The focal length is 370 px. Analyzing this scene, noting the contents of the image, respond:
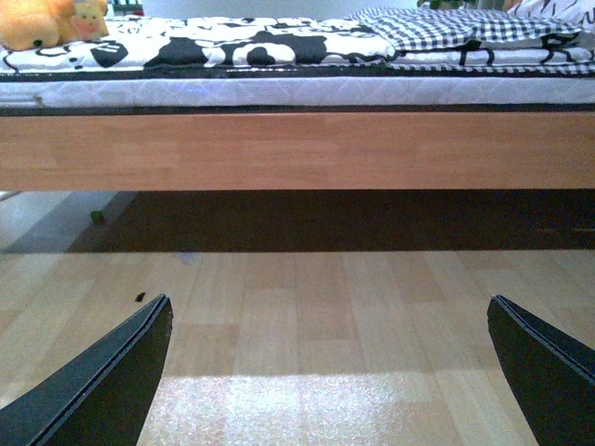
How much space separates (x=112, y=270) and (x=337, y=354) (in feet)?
2.134

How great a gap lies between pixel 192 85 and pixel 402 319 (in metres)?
0.690

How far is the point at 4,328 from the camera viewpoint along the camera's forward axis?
825 mm

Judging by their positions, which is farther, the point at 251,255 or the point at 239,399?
the point at 251,255

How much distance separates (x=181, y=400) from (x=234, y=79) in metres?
0.629

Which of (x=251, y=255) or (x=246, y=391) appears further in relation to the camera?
(x=251, y=255)

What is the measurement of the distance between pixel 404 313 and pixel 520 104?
52.5 cm

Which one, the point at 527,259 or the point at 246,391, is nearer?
the point at 246,391

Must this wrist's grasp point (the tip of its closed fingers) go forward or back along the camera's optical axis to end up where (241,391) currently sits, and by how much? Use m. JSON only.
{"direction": "forward", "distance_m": 0.589}

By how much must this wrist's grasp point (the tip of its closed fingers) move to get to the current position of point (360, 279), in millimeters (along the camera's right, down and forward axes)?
(158, 116, 877)

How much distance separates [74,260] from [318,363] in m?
0.757

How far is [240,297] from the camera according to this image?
36.24 inches

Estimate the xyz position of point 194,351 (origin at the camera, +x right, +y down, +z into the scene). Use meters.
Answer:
(-0.216, 0.263, 0.774)

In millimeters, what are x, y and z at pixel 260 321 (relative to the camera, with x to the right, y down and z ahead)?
(-85, 218, 855)

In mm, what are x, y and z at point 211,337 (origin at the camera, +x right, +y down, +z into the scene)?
(-188, 244, 809)

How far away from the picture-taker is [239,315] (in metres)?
0.872

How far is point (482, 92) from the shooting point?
2.525ft

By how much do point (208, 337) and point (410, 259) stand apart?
586 millimetres

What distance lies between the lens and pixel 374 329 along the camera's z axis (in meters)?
0.831

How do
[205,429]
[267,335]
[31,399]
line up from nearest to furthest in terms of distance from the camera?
[31,399]
[205,429]
[267,335]

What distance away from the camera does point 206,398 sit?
2.207 ft

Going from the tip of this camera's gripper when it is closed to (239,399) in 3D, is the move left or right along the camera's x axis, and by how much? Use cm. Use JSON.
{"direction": "left", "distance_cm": 11.4}

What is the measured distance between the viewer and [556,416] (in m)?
0.078

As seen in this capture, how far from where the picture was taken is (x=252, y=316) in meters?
0.869

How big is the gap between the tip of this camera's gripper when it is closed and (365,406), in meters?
0.643

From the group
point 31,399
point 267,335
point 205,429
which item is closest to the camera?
point 31,399

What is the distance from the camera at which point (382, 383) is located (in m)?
0.703
